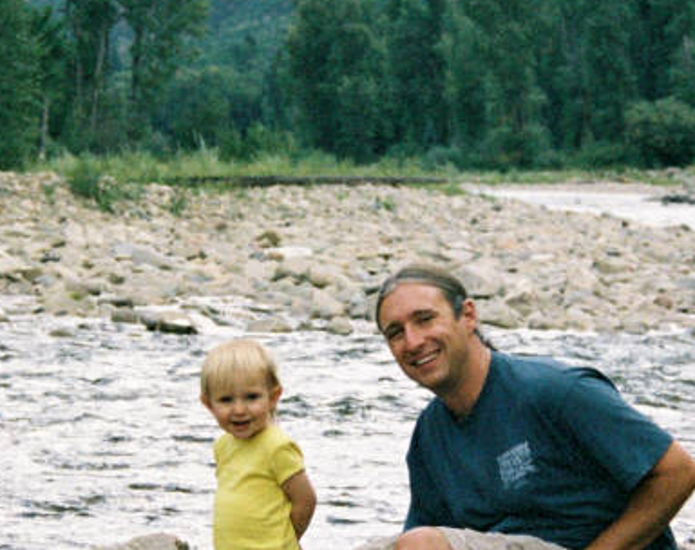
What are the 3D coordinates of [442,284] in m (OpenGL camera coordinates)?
(0.21, -0.02, -3.48)

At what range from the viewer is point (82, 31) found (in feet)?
208

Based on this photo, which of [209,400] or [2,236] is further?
[2,236]

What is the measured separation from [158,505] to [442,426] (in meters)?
3.30

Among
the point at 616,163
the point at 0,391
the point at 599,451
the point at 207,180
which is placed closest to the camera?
the point at 599,451

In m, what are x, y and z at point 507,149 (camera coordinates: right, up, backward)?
(7.86, 6.16, -75.77)

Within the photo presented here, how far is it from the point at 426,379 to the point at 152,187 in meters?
18.7

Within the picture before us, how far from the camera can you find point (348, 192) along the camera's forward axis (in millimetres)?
25700

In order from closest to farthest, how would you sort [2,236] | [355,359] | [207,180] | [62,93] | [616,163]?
[355,359] → [2,236] → [207,180] → [62,93] → [616,163]

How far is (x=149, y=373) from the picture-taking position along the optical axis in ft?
33.0

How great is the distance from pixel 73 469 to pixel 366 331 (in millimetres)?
5378

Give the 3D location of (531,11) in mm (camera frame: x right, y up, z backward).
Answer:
(9060, 12953, -76406)

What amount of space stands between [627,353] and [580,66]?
227 ft

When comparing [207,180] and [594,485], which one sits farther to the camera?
[207,180]

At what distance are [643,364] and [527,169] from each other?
63.7 metres

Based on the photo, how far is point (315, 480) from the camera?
7.29 m

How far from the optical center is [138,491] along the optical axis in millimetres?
6935

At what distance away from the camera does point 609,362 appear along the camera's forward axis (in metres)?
11.3

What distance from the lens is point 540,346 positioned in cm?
1204

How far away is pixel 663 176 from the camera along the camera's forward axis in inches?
2567

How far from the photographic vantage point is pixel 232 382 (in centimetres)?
358

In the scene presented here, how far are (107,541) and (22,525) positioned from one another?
0.44 m

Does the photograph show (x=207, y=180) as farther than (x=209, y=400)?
Yes
